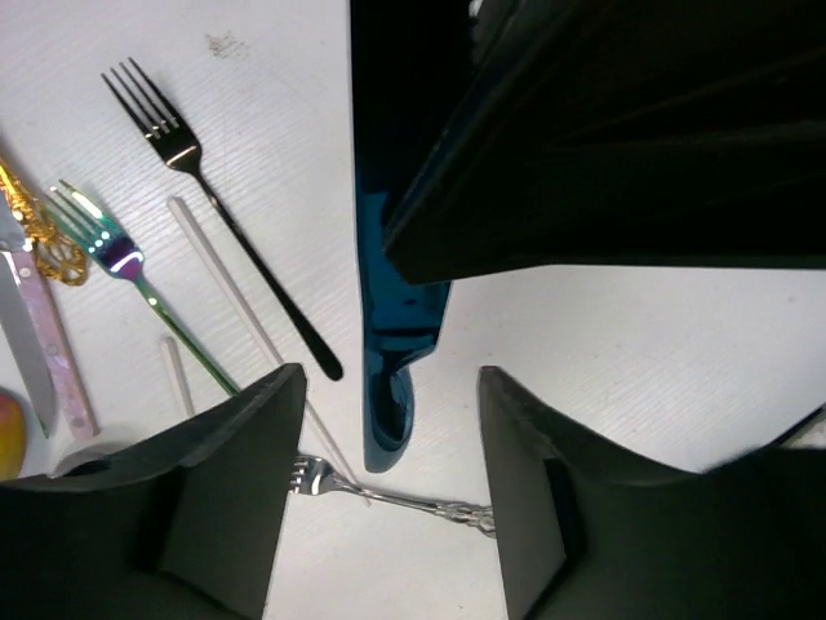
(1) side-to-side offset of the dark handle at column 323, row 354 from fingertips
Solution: Just about 4.9 cm left.
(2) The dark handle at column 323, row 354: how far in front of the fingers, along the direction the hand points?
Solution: 10.4 cm ahead.
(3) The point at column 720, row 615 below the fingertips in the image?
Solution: Yes.
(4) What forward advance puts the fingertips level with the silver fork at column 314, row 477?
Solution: 4.8 cm ahead.
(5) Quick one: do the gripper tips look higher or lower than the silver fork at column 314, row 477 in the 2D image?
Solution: The gripper tips are higher in the 2D image.
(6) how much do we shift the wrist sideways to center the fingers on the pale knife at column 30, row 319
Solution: 21.4 cm left or so.
